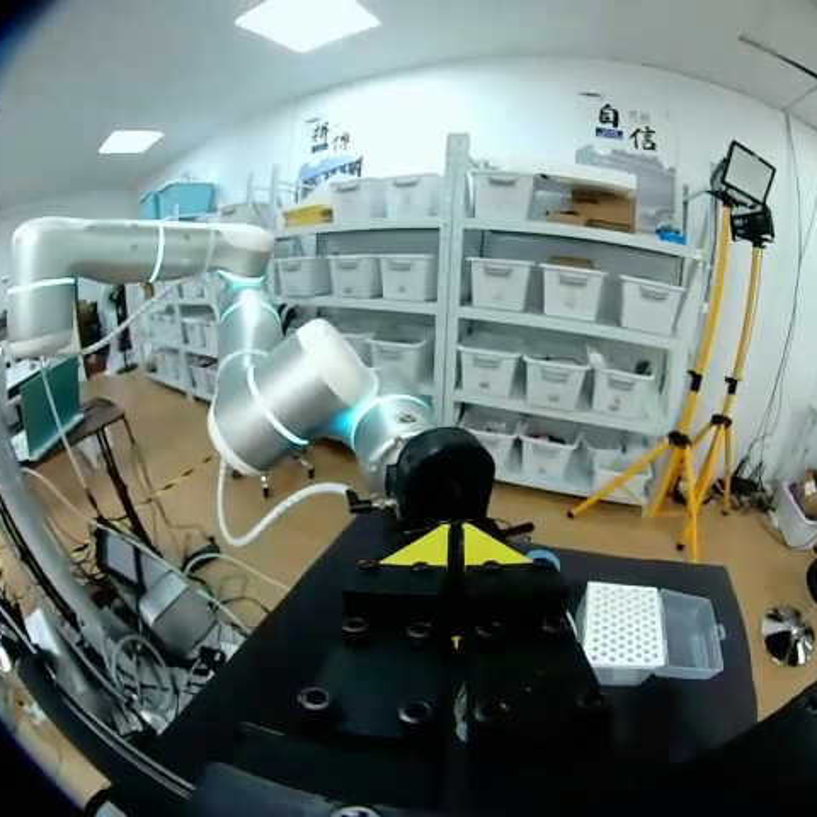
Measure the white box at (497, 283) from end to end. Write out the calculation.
True size ≈ 24.3 cm
Edge pixels: (472, 282), (526, 286)
Size in pixels = √((526 - 472)² + (286 - 282)²) = 54 px
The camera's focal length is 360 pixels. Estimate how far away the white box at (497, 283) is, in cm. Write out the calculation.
Depth = focal length · true size / size in pixels = 360 · 24.3 / 54 = 162.0 cm
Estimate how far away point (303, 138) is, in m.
2.033
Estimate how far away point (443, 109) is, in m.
1.725
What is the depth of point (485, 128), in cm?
170.5
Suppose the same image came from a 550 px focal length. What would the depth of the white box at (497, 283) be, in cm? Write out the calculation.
Depth = focal length · true size / size in pixels = 550 · 24.3 / 54 = 247.5 cm
